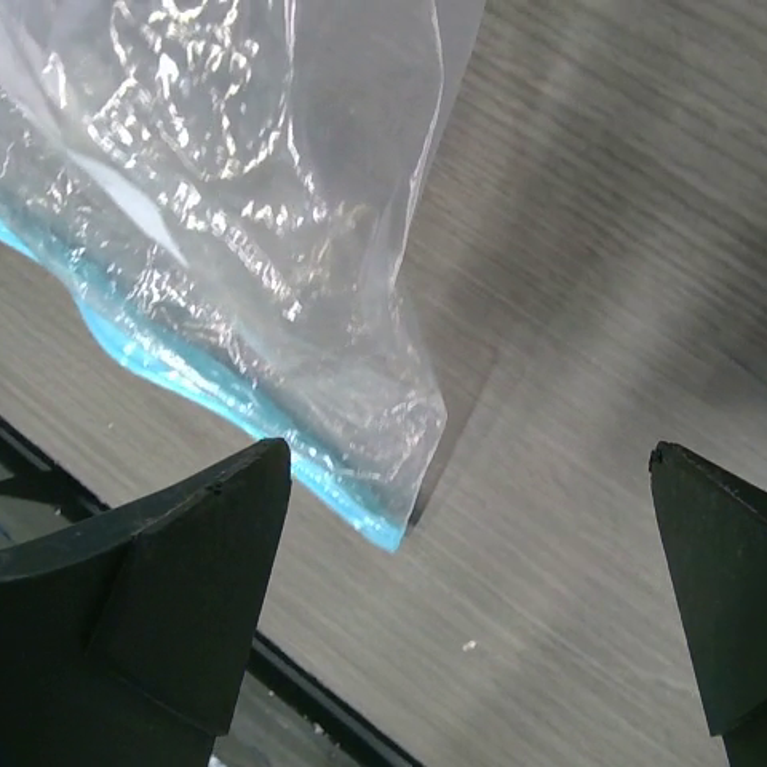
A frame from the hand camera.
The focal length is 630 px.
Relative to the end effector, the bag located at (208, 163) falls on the left.
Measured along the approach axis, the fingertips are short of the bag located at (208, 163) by 0.102 meters.
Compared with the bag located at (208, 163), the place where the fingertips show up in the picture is lower.
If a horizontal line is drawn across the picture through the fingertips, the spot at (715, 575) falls below it.
